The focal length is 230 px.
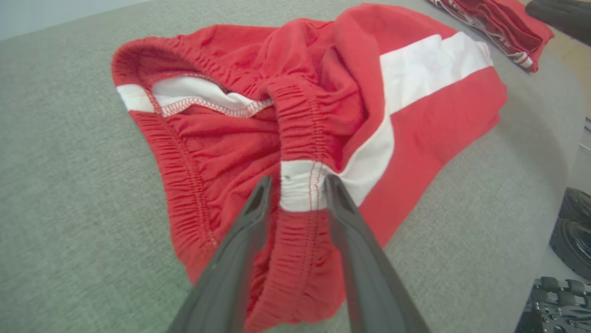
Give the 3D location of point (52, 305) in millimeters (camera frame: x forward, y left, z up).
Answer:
(89, 106, -56)

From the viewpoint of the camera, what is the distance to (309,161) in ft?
0.353

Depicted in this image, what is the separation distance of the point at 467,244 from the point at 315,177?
0.408 feet

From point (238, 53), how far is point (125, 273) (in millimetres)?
151

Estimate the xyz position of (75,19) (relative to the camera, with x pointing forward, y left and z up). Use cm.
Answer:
(20.4, 21.7, 15.5)

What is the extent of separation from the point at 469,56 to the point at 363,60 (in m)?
0.142

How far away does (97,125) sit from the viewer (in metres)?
0.134

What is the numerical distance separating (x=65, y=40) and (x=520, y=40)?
49.9cm

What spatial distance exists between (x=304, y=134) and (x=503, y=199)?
17.7 cm

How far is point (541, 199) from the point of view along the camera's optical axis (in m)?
0.178

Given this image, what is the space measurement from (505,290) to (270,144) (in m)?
0.180

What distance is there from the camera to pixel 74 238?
0.103 m

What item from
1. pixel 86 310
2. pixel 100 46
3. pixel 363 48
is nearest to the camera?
pixel 86 310

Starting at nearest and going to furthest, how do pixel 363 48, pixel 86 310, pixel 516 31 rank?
pixel 86 310
pixel 363 48
pixel 516 31

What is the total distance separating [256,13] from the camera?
235mm

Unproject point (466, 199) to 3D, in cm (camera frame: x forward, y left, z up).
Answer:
(16.3, -12.8, -1.7)

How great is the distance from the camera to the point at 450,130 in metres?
0.166

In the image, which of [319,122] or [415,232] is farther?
[415,232]

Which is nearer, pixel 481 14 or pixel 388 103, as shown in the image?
pixel 388 103

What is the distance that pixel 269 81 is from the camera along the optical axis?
12.2 centimetres

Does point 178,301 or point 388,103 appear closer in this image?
point 178,301

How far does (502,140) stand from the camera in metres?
0.202

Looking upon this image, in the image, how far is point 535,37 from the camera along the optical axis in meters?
0.254
